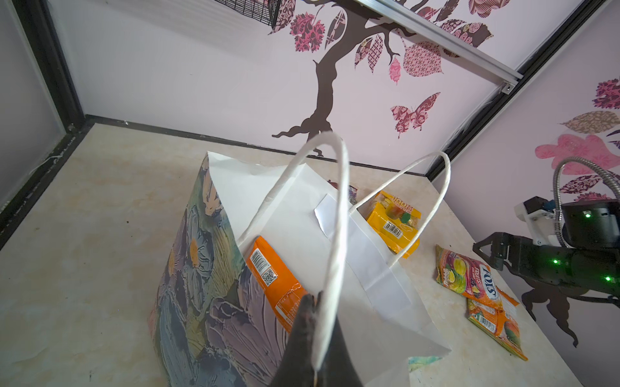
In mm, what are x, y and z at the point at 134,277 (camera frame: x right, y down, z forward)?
(-276, 135, 333)

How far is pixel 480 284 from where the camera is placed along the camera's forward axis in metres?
0.55

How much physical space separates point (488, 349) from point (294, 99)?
2.432 feet

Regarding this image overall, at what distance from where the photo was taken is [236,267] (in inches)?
4.70

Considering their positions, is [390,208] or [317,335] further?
[390,208]

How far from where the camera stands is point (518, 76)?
2.298 feet

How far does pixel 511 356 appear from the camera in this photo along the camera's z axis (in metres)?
0.49

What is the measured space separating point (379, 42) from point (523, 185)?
2.078 ft

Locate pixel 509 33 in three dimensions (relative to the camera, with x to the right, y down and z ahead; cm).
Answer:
(57.8, -41.3, 63.3)

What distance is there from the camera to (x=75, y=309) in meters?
0.29

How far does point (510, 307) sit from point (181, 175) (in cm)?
87.6

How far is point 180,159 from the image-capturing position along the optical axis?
51.2 centimetres

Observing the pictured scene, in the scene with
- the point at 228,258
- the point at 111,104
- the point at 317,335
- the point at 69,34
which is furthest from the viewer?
the point at 111,104

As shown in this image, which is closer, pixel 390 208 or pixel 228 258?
pixel 228 258

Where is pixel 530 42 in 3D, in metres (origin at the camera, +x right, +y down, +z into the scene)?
(0.675, -0.410, 0.668)

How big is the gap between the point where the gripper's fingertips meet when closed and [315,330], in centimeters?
2.3

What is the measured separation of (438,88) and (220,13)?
0.67 metres

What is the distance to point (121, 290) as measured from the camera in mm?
317

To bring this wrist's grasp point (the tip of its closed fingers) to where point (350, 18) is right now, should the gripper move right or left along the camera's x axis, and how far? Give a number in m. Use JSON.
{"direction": "right", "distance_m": 0.091}

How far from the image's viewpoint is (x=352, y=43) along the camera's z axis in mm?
562

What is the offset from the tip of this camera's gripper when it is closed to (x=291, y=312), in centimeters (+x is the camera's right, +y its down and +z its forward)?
(-1.6, 4.1, 7.1)

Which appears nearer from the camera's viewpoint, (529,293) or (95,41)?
(95,41)

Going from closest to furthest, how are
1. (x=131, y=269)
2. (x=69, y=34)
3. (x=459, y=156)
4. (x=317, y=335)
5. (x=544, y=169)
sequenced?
(x=317, y=335) < (x=131, y=269) < (x=69, y=34) < (x=544, y=169) < (x=459, y=156)

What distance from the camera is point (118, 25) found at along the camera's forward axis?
425 millimetres

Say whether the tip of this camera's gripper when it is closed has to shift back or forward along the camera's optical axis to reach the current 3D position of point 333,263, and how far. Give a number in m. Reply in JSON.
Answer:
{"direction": "back", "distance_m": 0.022}

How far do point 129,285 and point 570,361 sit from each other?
1055 millimetres

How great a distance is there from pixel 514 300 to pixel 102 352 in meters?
0.89
